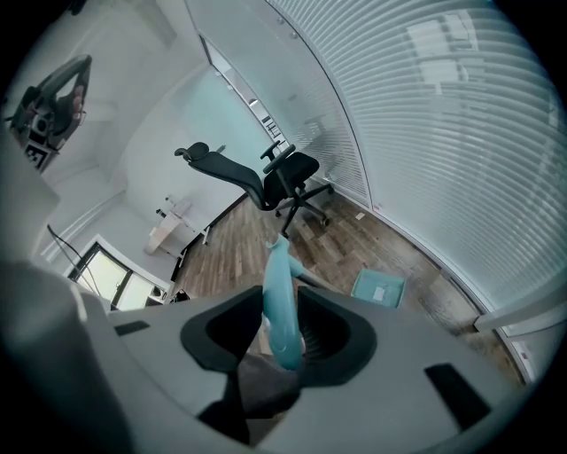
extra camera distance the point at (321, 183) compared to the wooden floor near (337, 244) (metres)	0.6
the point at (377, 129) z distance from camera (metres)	0.4
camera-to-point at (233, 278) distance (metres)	1.3
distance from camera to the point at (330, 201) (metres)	1.2
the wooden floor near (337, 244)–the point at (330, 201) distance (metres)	0.5
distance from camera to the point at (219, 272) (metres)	1.5
